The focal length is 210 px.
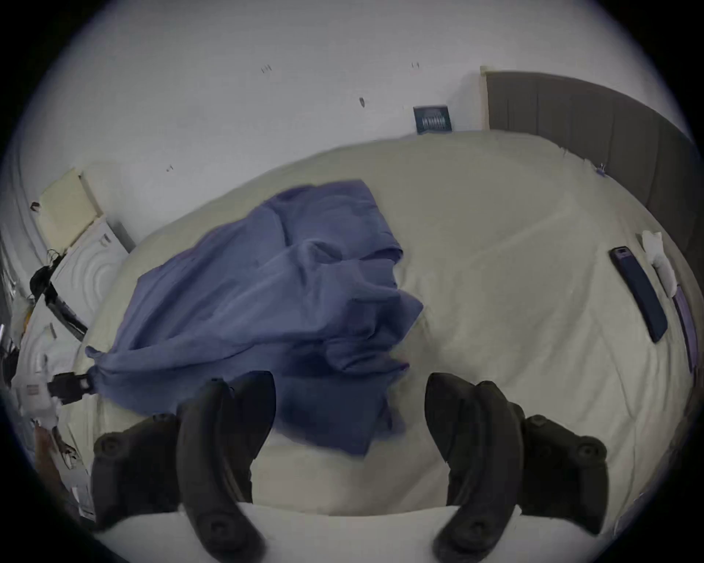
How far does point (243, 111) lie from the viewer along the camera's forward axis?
0.594 meters

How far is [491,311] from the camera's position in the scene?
0.470 feet

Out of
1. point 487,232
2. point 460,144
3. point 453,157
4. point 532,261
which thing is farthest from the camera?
point 460,144

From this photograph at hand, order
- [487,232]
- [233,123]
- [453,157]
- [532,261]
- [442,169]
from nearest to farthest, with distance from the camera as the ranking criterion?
[532,261], [487,232], [442,169], [453,157], [233,123]

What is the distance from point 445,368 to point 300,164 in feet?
2.558

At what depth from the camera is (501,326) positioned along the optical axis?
0.133 metres

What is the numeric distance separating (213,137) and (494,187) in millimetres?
1035

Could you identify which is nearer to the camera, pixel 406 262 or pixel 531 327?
pixel 531 327

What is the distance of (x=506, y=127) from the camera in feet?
1.728

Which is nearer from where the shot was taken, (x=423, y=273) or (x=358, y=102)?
(x=423, y=273)

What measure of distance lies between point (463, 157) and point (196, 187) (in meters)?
1.097

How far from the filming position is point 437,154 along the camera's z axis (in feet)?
1.404

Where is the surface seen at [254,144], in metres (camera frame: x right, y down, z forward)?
(-0.418, -0.590, 0.704)

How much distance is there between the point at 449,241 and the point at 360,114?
81.9 centimetres

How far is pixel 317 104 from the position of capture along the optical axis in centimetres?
63.8

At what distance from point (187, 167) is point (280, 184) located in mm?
659

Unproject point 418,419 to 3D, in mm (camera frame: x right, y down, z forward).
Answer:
(42, 87, 109)

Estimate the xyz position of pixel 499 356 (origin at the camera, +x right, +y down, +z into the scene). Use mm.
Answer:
(106, 53, 119)

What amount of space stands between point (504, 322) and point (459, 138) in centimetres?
71.6

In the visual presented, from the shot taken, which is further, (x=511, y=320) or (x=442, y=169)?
(x=442, y=169)

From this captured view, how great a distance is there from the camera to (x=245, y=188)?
0.659m

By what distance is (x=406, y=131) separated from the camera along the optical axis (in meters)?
0.750

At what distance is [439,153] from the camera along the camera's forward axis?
433mm
